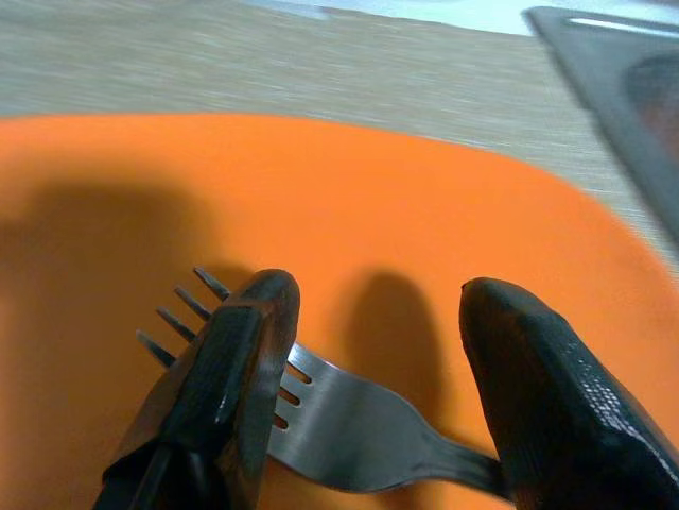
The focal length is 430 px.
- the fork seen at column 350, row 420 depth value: 10 centimetres
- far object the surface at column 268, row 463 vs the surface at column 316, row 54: the surface at column 316, row 54
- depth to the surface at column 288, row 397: 10 centimetres
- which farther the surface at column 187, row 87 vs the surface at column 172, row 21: the surface at column 172, row 21
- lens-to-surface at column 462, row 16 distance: 30 centimetres
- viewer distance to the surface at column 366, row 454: 9 centimetres
